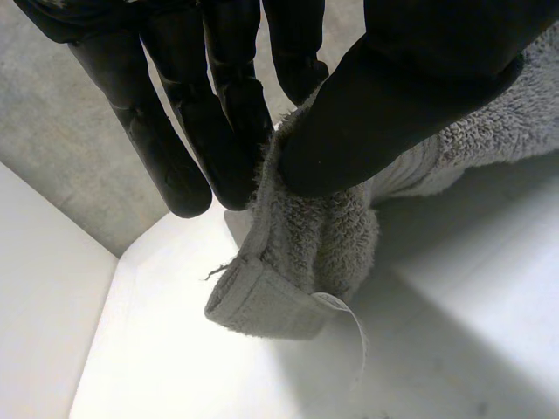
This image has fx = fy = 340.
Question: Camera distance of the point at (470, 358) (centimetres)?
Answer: Approximately 15.1 centimetres.

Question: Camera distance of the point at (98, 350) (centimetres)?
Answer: Approximately 41.5 centimetres.

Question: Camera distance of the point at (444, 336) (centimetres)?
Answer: Approximately 16.5 centimetres.

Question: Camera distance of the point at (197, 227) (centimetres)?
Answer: Approximately 50.4 centimetres.

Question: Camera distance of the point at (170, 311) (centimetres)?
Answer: Approximately 36.4 centimetres.

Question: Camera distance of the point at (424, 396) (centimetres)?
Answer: Approximately 15.2 centimetres.

